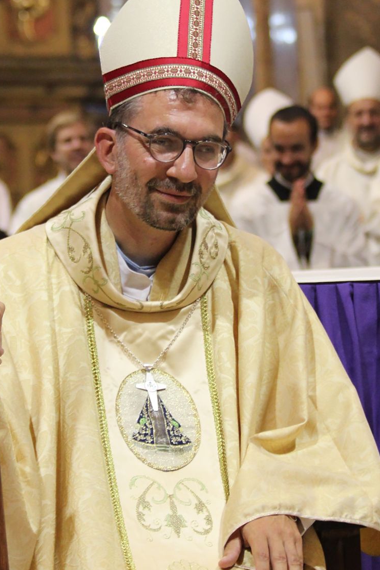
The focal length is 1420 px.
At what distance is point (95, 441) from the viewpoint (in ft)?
8.79

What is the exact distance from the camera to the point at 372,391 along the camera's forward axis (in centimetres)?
343

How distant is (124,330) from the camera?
2.84 m

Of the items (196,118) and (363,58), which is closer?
(196,118)

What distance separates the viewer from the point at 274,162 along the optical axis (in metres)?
6.36

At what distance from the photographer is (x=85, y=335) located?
9.15 ft

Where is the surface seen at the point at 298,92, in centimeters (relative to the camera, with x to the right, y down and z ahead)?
(87, -154, 1127)

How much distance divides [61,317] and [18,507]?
44 centimetres

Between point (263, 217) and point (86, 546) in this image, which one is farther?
point (263, 217)

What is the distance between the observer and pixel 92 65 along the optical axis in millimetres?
11486

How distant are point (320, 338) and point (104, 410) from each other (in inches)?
18.6

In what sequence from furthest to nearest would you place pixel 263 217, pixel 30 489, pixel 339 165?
1. pixel 339 165
2. pixel 263 217
3. pixel 30 489

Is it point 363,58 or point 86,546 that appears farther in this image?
point 363,58

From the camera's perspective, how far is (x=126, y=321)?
2844mm

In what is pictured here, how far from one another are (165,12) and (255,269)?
555mm

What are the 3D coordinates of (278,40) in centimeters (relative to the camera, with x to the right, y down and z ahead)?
(72, -200, 1153)

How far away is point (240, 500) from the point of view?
2600mm

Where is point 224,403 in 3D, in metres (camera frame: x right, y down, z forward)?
(0.07, 0.23, 2.81)

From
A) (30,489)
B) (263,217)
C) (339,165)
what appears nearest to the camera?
(30,489)

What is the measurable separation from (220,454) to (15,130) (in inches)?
345

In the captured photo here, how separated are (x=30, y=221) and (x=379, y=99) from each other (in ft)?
18.5

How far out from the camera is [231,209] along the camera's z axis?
22.2 ft

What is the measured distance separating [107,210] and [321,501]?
2.40ft
